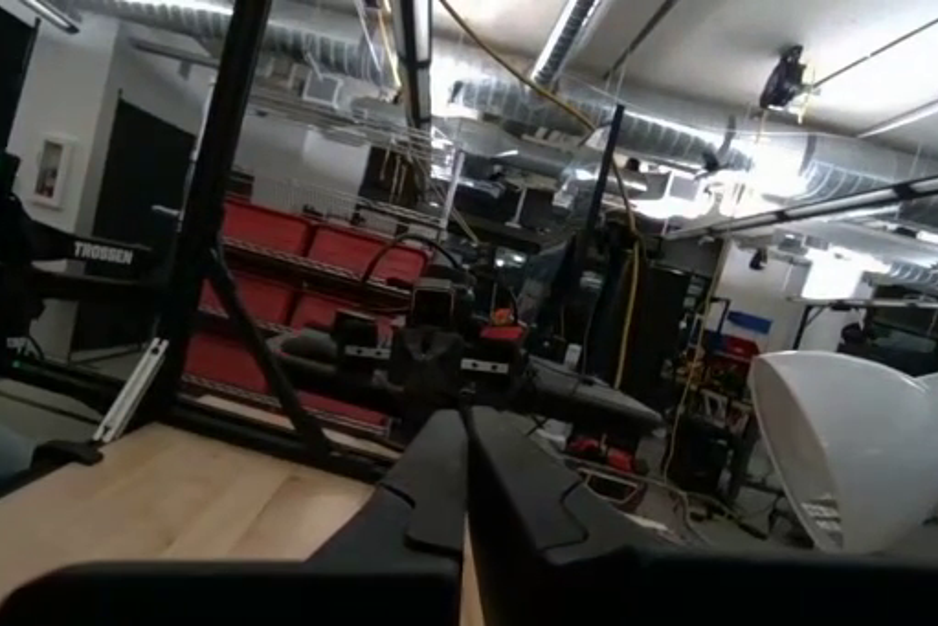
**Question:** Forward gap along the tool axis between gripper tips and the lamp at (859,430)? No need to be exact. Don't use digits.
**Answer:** one hundred ninety-two millimetres

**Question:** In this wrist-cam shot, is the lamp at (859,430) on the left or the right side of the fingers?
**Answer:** right

